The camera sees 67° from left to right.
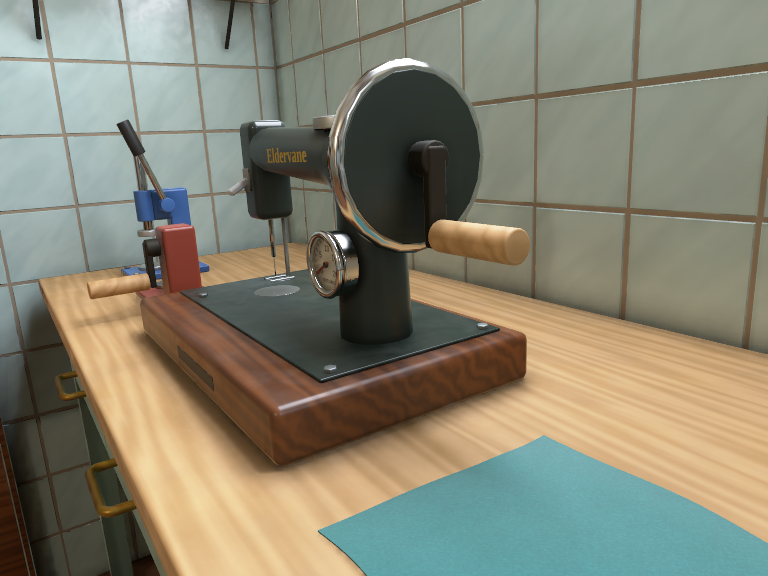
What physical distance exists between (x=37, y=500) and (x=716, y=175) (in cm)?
147.2

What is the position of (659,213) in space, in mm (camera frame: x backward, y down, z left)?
(-683, -88, -327)

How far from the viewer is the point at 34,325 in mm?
1250

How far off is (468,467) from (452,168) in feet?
0.794

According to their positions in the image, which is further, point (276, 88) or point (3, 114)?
point (276, 88)

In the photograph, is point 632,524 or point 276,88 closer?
point 632,524

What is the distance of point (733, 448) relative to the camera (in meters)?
0.429

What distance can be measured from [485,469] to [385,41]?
87.7 cm

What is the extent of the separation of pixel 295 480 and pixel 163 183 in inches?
43.61

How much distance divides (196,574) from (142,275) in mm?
625

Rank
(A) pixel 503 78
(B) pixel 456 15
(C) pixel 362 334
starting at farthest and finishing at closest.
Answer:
1. (B) pixel 456 15
2. (A) pixel 503 78
3. (C) pixel 362 334

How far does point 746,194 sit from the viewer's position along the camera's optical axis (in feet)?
1.967

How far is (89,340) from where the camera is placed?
768 millimetres

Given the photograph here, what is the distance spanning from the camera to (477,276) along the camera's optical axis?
3.165 ft

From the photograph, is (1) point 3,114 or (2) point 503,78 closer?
(2) point 503,78

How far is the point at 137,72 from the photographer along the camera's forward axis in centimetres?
128.0

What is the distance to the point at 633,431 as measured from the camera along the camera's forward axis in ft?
1.512

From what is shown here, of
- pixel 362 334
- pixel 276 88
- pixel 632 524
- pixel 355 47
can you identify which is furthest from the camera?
pixel 276 88

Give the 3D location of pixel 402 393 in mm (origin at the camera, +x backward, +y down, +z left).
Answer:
(-480, 88, -15)

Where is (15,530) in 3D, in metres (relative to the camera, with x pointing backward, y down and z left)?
(-1.052, 0.443, 0.674)

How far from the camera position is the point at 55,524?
1.343 m

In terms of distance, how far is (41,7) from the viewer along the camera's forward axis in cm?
116.4

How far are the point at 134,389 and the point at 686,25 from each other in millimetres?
702
